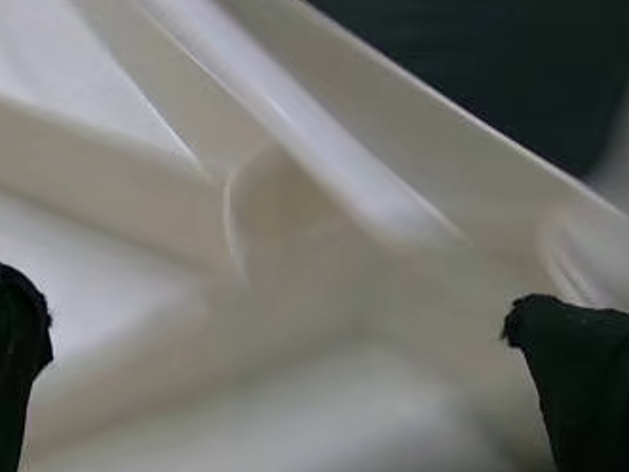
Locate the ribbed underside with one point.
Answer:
(99, 143)

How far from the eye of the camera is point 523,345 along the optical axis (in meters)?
0.105

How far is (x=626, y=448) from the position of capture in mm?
82

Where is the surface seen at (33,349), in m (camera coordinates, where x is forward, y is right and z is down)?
(0.097, -0.036, 0.015)

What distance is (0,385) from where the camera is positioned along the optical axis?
84 millimetres

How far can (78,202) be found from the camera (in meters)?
0.220

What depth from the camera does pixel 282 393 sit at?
0.167 meters

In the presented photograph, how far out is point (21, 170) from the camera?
0.226 meters

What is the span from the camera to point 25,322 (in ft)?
0.310

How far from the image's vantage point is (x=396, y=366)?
174mm
